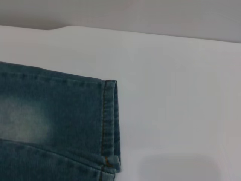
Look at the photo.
From the viewpoint of this photo, the leg hem at column 109, row 117 is 0.330 m away.
In this image, the depth of the spot at column 56, row 128 is roughly 0.312 m.
Of the spot at column 227, row 92 and the spot at column 185, row 160, the lower depth value goes to the spot at column 185, row 160.
Comparing the spot at column 224, row 53 and the spot at column 183, row 129, the smaller distance from the camera belongs to the spot at column 183, row 129.
Measured from the camera, the spot at column 209, row 143 is 0.332 m away.
In this image, the depth of the spot at column 198, row 15 is roughly 0.439 m.
The leg hem at column 109, row 117 and the spot at column 198, row 15 are 0.268 m apart.
